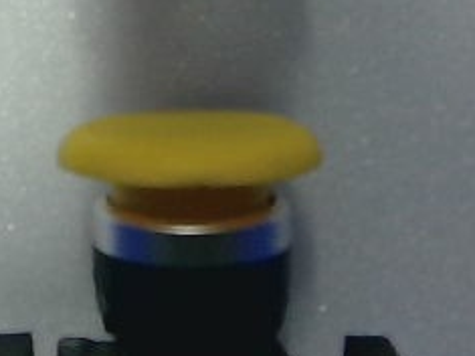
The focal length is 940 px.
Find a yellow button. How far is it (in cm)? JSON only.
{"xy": [152, 150], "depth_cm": 13.7}
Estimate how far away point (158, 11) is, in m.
0.159
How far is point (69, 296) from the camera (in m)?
0.160
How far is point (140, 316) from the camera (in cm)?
13.3
